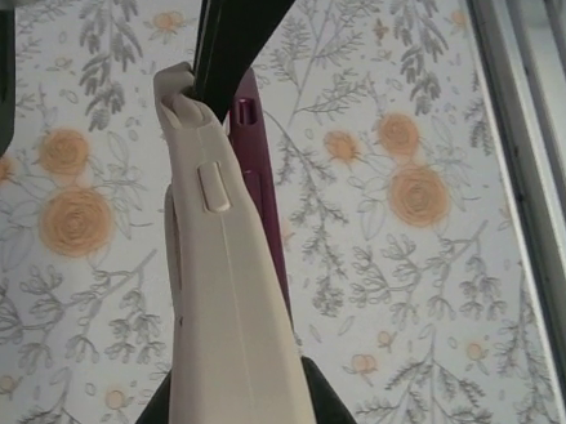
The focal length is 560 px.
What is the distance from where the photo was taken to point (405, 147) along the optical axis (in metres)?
0.357

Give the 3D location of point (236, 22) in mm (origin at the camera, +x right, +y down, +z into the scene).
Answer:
(-9, -38, 109)

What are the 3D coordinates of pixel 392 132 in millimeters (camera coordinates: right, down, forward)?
(68, -51, 358)

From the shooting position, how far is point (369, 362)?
12.61 inches

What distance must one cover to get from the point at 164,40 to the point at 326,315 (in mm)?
191

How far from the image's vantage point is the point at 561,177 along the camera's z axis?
1.243 ft

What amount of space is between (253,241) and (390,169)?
0.280 meters

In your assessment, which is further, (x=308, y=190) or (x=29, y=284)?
(x=308, y=190)

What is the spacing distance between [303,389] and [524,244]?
1.092 ft

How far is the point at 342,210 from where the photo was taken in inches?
13.28

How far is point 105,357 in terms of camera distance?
0.942 ft

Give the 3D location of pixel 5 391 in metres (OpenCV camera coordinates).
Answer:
(-0.139, 0.090, 0.272)

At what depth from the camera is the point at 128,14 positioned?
33.4 cm

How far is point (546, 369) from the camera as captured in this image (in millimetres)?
345

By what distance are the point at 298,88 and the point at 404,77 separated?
7.3cm

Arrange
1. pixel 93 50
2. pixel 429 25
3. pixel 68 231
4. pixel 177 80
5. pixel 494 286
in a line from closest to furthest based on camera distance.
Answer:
pixel 177 80 → pixel 68 231 → pixel 93 50 → pixel 494 286 → pixel 429 25

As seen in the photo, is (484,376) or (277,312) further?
(484,376)

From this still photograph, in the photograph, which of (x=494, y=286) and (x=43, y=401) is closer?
(x=43, y=401)

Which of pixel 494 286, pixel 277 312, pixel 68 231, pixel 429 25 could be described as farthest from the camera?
pixel 429 25

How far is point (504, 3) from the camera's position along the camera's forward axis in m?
0.398

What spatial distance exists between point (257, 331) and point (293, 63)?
303 millimetres

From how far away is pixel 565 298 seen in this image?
1.176 feet

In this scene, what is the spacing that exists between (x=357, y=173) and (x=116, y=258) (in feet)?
0.497
